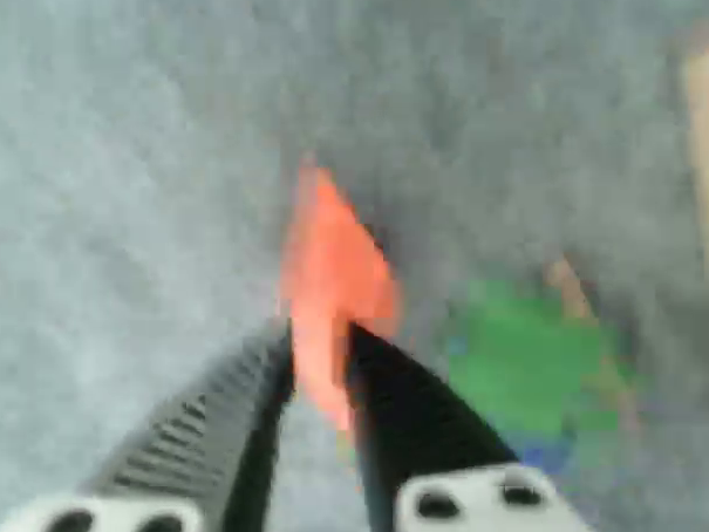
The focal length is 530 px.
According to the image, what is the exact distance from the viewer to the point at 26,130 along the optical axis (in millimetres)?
128

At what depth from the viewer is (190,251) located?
0.450 feet

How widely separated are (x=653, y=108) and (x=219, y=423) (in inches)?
4.56

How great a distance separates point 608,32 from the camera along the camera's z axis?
0.117 metres

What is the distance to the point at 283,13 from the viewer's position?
4.59 inches

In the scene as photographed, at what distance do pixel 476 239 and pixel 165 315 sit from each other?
0.085m

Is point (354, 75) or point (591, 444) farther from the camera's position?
point (591, 444)

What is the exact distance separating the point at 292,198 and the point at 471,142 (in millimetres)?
46

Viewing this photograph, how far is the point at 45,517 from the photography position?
70 millimetres

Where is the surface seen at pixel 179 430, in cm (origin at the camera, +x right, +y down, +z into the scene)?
(-2.9, 2.7, 8.9)

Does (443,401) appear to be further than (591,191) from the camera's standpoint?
No

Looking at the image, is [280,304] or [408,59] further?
[280,304]

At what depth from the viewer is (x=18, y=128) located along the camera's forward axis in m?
0.127

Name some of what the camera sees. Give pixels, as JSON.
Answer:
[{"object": "orange triangle", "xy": [329, 280]}]

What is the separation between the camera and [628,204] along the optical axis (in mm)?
131

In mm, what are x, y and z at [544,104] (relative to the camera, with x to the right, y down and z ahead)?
(44, -37, 123)

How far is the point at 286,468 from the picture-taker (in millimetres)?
163

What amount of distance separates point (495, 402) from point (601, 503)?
0.057 metres
